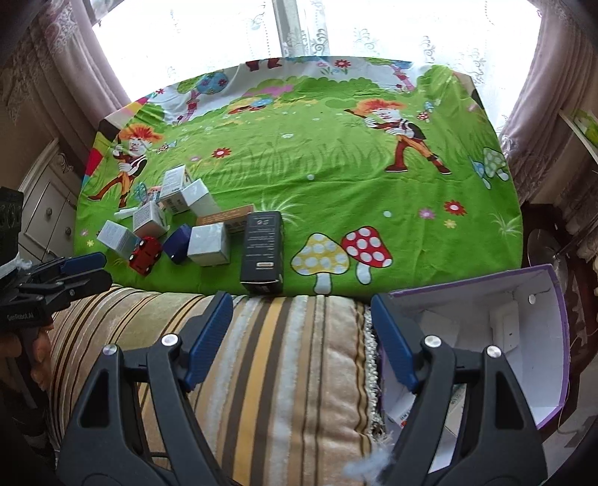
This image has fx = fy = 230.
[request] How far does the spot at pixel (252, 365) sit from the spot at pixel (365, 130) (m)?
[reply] ~0.401 metres
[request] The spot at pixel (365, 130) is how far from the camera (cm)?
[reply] Depth: 38.3 centimetres.
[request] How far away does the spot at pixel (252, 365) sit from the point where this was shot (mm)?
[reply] Approximately 143 millimetres.
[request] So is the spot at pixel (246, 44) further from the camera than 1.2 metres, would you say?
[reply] No.
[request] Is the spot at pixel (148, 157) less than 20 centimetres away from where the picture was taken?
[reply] No.
